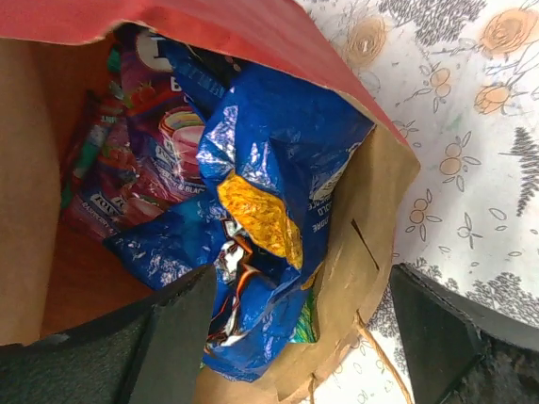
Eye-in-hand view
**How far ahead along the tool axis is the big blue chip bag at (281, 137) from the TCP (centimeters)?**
Still 5 cm.

